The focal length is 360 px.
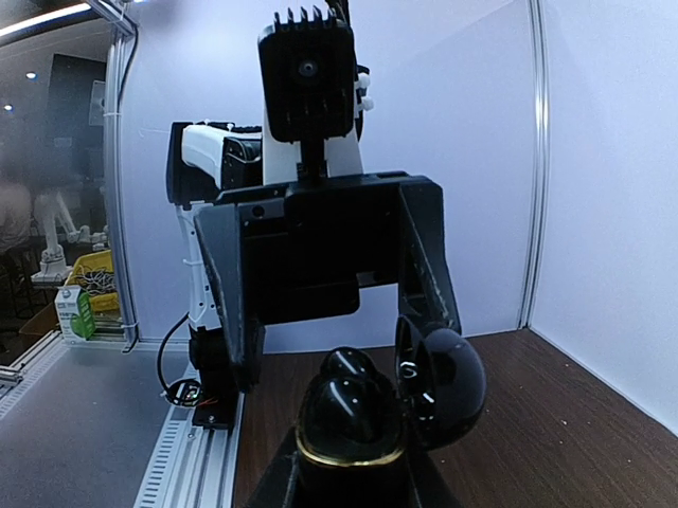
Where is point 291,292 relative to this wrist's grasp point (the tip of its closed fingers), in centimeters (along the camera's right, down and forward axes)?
(-2.8, -3.4, 8.5)

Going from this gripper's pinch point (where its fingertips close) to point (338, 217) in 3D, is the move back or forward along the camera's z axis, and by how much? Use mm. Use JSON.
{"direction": "forward", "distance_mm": 72}

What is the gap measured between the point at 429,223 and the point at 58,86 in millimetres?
903

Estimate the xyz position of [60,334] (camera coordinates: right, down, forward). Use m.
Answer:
(-0.743, 0.218, 0.722)

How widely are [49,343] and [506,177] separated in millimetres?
1226

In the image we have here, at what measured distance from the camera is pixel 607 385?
22.01 inches

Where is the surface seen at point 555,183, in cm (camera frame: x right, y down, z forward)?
(52.6, -17.0, 77.8)

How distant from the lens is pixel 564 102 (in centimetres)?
70.1

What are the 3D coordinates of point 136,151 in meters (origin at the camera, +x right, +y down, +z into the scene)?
(-0.444, -0.213, 0.659)

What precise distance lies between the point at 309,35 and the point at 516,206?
85.0 centimetres

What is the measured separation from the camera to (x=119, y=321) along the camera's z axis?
0.812 meters

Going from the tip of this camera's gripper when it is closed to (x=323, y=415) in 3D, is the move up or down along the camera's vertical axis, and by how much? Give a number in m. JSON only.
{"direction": "up", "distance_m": 0.023}

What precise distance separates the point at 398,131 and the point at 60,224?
46.00 inches

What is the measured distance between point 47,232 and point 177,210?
0.978 meters

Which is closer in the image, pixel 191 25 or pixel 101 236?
pixel 191 25

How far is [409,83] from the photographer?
28.45 inches

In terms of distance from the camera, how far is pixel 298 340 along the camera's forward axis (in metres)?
0.794

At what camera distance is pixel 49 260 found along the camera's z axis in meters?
1.017

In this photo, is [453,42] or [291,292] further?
[453,42]

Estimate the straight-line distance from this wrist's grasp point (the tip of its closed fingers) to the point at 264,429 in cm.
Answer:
48.8

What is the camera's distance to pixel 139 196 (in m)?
0.682

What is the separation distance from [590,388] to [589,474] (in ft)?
0.810

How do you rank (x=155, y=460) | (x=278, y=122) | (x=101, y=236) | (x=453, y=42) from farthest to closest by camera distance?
(x=101, y=236)
(x=453, y=42)
(x=155, y=460)
(x=278, y=122)

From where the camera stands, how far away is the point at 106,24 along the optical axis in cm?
54.1

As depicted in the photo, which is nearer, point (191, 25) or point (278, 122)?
point (278, 122)

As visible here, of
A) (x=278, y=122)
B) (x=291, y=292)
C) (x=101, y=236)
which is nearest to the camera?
(x=278, y=122)

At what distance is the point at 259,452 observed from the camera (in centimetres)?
45.2
